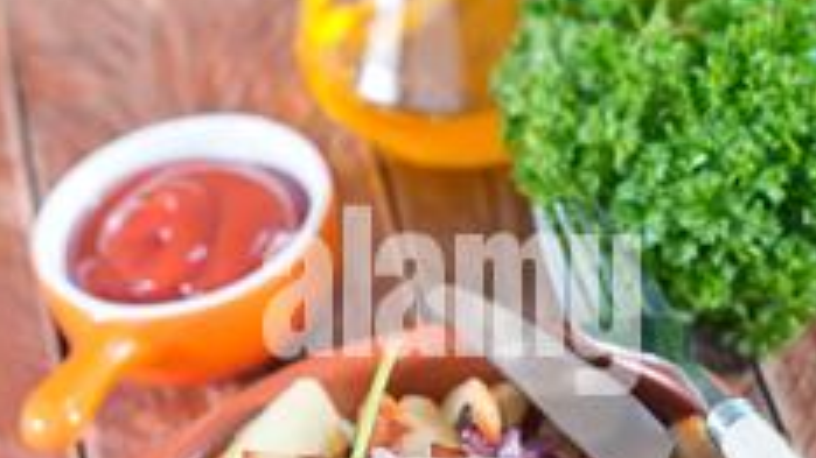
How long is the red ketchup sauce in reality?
6.9 cm
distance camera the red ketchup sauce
103.1 cm
